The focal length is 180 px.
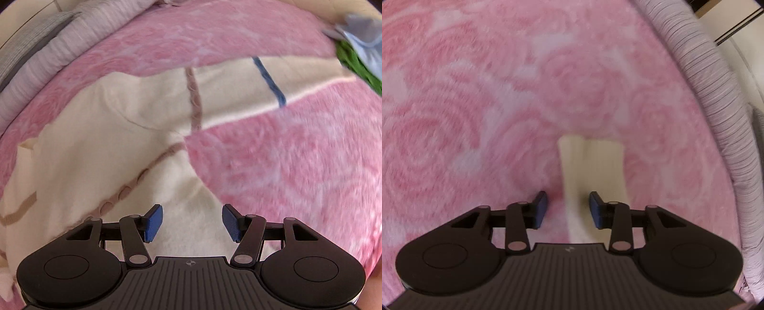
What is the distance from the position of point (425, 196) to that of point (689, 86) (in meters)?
0.480

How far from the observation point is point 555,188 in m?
0.139

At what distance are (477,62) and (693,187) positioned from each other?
0.331 meters

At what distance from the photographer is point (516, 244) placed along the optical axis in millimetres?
63

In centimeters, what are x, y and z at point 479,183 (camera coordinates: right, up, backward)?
(-6.6, -1.9, -11.3)

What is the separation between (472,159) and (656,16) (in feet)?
1.556

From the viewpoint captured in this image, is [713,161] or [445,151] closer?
[445,151]

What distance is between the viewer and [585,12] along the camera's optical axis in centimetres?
21.3

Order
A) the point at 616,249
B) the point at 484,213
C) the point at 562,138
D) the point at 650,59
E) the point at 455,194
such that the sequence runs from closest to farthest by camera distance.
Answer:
the point at 616,249
the point at 484,213
the point at 455,194
the point at 562,138
the point at 650,59

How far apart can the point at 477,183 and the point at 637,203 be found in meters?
0.152

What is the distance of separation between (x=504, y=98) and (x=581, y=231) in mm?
129

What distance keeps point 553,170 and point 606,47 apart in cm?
19.0

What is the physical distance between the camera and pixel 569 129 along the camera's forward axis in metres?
0.155

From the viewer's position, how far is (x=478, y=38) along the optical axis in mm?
129

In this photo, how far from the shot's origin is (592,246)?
6.3 centimetres

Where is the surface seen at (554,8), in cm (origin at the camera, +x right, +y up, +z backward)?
(-2.5, 21.0, -18.4)

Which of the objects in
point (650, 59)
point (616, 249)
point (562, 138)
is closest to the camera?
point (616, 249)

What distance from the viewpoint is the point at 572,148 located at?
15.5 centimetres

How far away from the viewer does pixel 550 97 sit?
0.153 metres

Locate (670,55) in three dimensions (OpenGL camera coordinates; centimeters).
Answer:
(23.2, 23.8, -31.4)

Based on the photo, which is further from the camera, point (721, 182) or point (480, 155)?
point (721, 182)

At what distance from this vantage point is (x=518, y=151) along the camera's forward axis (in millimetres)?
128

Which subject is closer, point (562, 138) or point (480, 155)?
point (480, 155)
